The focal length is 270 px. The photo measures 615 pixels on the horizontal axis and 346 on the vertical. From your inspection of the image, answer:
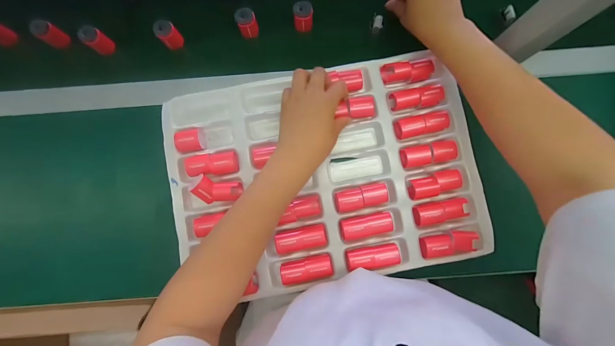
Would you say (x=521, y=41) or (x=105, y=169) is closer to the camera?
(x=521, y=41)

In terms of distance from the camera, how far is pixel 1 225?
16.77 inches

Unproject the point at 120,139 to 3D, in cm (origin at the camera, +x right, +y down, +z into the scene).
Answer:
(-41.8, -7.6, 59.6)

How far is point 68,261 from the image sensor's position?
52.5cm

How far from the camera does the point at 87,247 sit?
0.546 metres

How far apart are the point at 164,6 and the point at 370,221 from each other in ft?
1.737

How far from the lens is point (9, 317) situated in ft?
1.670

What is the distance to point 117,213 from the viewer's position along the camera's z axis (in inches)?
23.30

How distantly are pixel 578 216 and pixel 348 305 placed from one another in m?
0.223

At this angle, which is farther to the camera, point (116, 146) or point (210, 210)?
point (116, 146)

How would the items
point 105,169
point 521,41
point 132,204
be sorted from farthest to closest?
point 132,204 → point 105,169 → point 521,41

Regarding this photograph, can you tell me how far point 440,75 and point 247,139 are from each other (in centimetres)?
31.4

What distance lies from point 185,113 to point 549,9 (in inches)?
19.29

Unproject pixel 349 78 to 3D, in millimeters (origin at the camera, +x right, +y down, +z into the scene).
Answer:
(64, -144, 405)

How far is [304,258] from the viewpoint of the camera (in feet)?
1.264

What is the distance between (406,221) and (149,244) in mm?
612

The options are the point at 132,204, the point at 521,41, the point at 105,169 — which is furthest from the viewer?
the point at 132,204

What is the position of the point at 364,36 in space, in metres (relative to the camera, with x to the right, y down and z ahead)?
(0.135, -0.326, 0.637)

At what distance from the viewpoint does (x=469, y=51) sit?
354 mm

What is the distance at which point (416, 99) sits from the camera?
0.397 m

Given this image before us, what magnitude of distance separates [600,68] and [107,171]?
0.971m

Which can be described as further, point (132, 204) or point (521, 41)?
point (132, 204)

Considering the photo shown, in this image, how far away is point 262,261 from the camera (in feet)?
1.272
